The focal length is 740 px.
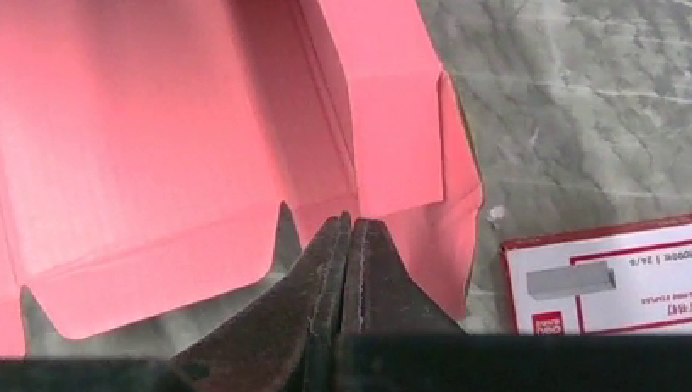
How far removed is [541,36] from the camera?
24.9cm

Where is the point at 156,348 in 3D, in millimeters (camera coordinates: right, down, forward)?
(-66, 53, 268)

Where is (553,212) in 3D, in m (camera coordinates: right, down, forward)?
(0.072, 0.006, 0.253)

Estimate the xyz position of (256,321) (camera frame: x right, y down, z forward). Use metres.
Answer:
(-0.011, 0.015, 0.093)

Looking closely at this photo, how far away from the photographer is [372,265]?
0.372 ft

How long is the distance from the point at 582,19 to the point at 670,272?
0.295 ft

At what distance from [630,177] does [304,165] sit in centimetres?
11.3

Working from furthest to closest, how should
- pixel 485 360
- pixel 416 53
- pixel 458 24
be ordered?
pixel 458 24
pixel 416 53
pixel 485 360

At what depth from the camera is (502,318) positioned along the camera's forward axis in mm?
258

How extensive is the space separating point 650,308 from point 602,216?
3.4cm

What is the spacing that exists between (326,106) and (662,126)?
0.116 meters

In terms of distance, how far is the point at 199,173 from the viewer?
0.234 meters

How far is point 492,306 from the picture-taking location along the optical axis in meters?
0.258

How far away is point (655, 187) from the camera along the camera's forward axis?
25.0cm

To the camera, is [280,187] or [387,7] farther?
[280,187]

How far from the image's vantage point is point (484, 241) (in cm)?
25.6

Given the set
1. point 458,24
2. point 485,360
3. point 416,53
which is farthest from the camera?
point 458,24

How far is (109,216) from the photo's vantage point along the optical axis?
233mm

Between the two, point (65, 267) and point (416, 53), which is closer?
point (416, 53)

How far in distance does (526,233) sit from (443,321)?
17.2cm

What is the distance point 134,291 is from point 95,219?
0.083 ft

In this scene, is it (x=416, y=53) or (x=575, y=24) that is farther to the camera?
(x=575, y=24)

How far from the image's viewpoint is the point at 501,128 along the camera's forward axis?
25.3 centimetres
